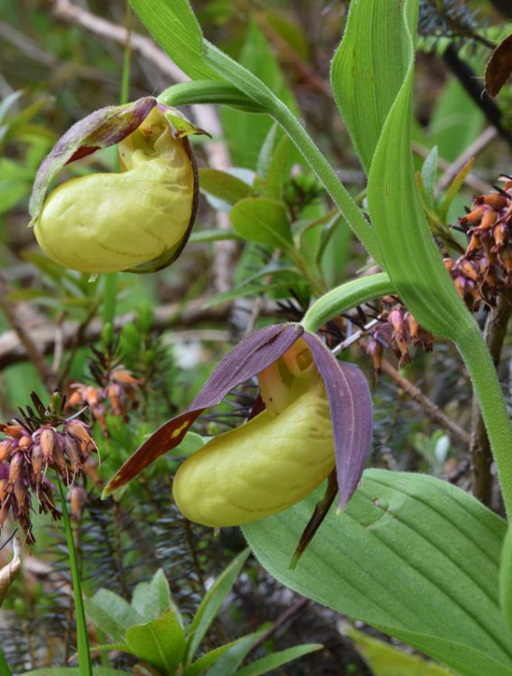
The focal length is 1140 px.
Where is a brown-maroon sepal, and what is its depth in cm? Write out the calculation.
Position in the image: (212, 394)
Edge pixels: (104, 493), (297, 324)
Span in pixels = √((297 − 104)² + (493 − 324)²) = 257 px
Actual span ≈ 5.5 cm
Distance from the camera = focal length × actual span / span in pixels = 1140 × 5.5 / 257 = 24.4 cm
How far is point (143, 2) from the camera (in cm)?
25.6
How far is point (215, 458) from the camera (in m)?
0.241
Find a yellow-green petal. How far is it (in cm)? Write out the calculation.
Position in the image: (260, 464)
Edge pixels: (182, 511), (330, 423)
Span in pixels = √((330 − 182)² + (511 − 423)²) = 172 px
Actual span ≈ 3.6 cm
Distance from the camera = focal length × actual span / span in pixels = 1140 × 3.6 / 172 = 23.9 cm
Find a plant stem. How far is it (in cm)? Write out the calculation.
Position in the image: (326, 177)
Edge pixels: (276, 101), (382, 265)
Span in pixels = √((382 − 276)² + (265 − 101)²) = 195 px
Actual span ≈ 4.5 cm
Distance from the camera = focal length × actual span / span in pixels = 1140 × 4.5 / 195 = 26.3 cm
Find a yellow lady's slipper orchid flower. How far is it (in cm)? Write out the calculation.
Position in the image: (270, 437)
Edge pixels: (106, 493), (361, 374)
Span in pixels = √((361 − 106)² + (493 − 374)²) = 281 px
Actual span ≈ 5.9 cm
Distance from the camera = focal length × actual span / span in pixels = 1140 × 5.9 / 281 = 23.9 cm
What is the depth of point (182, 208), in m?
0.249
